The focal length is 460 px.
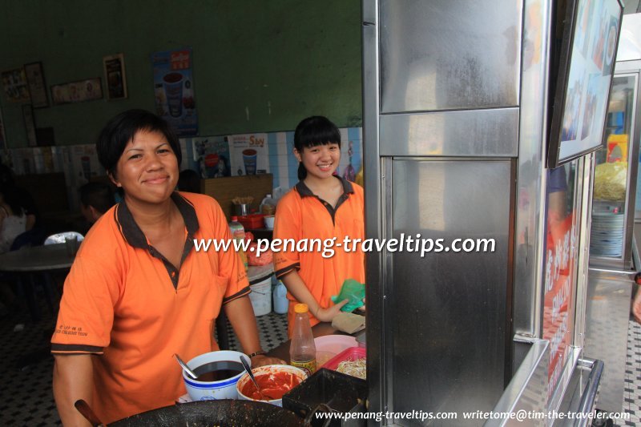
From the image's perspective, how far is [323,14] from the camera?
4.90 metres

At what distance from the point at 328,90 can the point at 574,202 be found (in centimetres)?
387

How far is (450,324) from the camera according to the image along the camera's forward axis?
971 millimetres

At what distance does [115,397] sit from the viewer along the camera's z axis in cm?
159

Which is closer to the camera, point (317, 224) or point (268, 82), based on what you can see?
point (317, 224)

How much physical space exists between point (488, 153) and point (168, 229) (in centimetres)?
120

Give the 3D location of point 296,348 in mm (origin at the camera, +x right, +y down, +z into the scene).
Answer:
(-84, 467, 1571)

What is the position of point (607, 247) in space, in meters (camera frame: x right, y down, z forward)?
(1.85, 0.22, 2.93)

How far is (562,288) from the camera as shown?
4.13 ft

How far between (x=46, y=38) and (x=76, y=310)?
813 cm

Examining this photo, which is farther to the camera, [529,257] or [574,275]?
[574,275]

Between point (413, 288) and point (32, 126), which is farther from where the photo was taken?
point (32, 126)

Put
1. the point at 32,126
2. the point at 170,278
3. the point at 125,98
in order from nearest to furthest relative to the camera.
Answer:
the point at 170,278
the point at 125,98
the point at 32,126

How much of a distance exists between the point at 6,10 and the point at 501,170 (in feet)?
32.6

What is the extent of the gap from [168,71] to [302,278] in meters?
4.96

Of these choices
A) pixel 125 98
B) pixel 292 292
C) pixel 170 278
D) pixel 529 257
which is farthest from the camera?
pixel 125 98

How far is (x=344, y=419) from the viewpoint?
98 cm

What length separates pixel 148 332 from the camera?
155 centimetres

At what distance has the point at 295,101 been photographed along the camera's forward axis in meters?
5.25

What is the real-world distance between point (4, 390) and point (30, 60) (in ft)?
21.5

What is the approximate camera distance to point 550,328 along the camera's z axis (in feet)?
3.56

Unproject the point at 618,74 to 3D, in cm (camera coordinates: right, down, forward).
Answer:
(181, -85, 277)

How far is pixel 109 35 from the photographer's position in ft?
22.6
